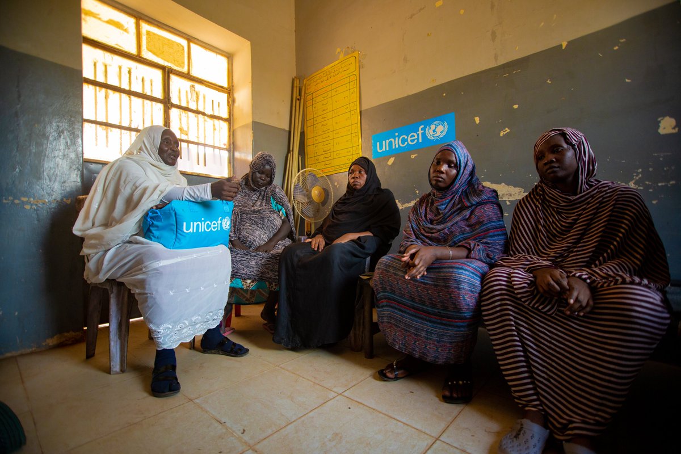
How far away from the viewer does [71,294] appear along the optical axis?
2.35m

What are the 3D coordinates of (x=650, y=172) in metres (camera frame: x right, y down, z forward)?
(1.90, -0.33, 1.87)

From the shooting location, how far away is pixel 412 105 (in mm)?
3037

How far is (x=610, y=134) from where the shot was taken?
1991 mm

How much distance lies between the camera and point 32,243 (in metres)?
2.18

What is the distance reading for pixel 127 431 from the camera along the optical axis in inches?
49.9

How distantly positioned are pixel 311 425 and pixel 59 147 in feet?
8.65

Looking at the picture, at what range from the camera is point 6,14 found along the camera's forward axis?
6.86 feet

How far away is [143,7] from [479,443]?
4596 millimetres

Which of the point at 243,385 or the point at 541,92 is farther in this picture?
the point at 541,92

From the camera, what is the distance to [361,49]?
3518 mm

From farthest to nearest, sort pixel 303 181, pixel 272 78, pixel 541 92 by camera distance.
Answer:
pixel 272 78 → pixel 303 181 → pixel 541 92

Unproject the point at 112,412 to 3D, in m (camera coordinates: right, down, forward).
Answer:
(-1.05, 0.85, 1.41)

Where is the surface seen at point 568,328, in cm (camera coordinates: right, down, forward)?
(90, 40, 120)

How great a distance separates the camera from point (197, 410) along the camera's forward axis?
1.42 meters

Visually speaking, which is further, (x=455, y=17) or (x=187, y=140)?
(x=187, y=140)

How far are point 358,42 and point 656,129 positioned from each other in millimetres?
2852

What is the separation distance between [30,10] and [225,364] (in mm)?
2844

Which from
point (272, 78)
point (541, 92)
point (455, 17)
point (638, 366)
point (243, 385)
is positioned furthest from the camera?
point (272, 78)

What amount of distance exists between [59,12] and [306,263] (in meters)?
2.66

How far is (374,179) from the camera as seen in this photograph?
265 centimetres

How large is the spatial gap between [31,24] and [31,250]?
1.61 metres

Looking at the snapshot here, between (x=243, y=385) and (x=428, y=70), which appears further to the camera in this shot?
(x=428, y=70)
